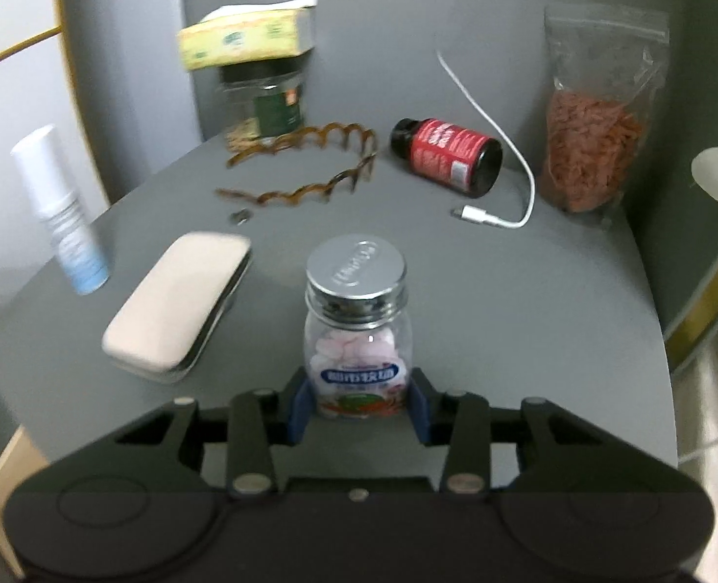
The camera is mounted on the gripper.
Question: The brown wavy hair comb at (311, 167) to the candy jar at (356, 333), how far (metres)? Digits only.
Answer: 0.266

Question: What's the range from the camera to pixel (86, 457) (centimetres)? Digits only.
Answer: 5.1

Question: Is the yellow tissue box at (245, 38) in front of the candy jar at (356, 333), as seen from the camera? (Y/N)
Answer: N.

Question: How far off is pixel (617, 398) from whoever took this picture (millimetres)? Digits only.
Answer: 159

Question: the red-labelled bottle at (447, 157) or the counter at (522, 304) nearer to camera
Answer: counter

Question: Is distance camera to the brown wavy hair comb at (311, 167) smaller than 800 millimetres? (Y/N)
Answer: Y.

